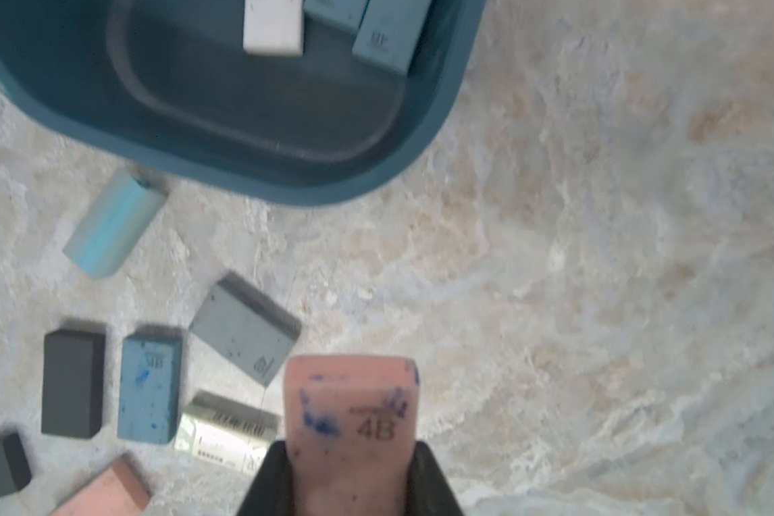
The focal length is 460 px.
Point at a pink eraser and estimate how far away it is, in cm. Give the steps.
Position in the image: (349, 398)
Edge pixels: (293, 469), (408, 469)
Apparent size = 408 - 293 = 115 px
Actual size ≈ 2.1 cm
Distance from the camera = focal length · actual size / apparent size = 460 · 2.1 / 115 = 8.4 cm
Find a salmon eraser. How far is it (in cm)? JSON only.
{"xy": [110, 502], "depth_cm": 21.2}
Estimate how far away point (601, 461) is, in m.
0.203
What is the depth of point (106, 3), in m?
0.198
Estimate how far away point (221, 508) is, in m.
0.218
